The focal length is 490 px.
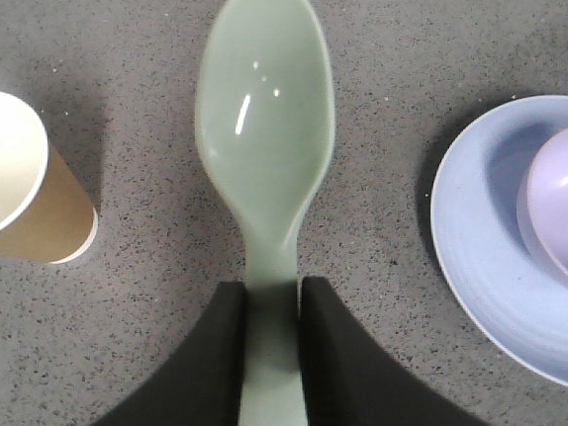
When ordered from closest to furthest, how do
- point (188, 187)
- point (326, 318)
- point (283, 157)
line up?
point (326, 318) < point (283, 157) < point (188, 187)

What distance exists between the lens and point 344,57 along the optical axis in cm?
43.6

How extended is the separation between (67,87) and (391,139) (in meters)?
0.283

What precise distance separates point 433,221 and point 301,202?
267 millimetres

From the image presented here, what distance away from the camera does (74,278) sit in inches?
14.48

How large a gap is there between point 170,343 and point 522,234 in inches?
10.35

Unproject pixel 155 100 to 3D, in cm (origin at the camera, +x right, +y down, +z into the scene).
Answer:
(-11.1, -9.8, 41.6)

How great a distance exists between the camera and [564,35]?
453mm

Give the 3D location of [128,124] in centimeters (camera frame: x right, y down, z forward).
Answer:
(-13.3, -7.6, 40.9)

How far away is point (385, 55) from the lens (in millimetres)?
438

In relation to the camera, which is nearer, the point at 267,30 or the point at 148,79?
the point at 267,30

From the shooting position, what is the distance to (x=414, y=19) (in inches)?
17.79

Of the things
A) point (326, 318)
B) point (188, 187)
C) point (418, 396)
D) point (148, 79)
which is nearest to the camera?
point (418, 396)

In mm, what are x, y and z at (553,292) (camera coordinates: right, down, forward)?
(199, 58, 372)

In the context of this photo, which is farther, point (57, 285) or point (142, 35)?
point (142, 35)

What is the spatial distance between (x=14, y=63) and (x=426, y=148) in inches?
14.49

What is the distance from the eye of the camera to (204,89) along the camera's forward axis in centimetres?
12.9

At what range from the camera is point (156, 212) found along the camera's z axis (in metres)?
0.386

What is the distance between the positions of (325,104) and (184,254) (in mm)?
267

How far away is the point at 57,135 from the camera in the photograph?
1.322ft

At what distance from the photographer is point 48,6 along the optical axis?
44.2cm

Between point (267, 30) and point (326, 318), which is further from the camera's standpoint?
point (267, 30)

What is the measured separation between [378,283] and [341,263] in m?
0.031
